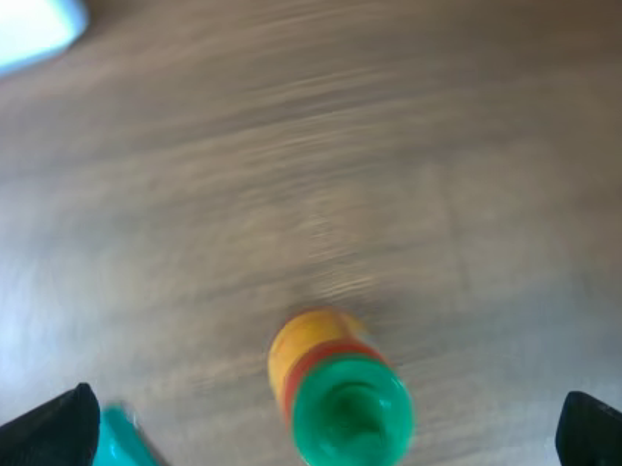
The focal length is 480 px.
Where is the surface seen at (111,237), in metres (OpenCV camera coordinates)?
(-0.126, 0.003, 0.304)

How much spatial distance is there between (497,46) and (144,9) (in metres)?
0.244

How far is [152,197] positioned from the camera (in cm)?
30.8

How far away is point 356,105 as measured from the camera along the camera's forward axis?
0.324 m

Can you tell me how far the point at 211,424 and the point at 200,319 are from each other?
65mm

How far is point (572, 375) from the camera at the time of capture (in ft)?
1.026

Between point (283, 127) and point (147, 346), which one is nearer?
point (147, 346)

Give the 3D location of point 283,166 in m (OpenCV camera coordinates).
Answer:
(-0.018, -0.043, 0.316)

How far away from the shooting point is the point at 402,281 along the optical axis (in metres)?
0.313

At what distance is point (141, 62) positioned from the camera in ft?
1.042

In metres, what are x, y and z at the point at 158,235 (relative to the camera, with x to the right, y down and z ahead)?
(-0.097, 0.002, 0.306)

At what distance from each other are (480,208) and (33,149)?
11.57 inches

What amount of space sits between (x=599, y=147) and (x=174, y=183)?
295 mm

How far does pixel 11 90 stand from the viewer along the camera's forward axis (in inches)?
12.21

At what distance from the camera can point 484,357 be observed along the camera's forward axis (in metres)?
0.310

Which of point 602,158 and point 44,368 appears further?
point 602,158

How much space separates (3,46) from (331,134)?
20.5 cm

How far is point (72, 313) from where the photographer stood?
0.298 meters

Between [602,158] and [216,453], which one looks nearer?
[216,453]

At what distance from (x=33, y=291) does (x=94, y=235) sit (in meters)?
0.050

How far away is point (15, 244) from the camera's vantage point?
0.984 ft
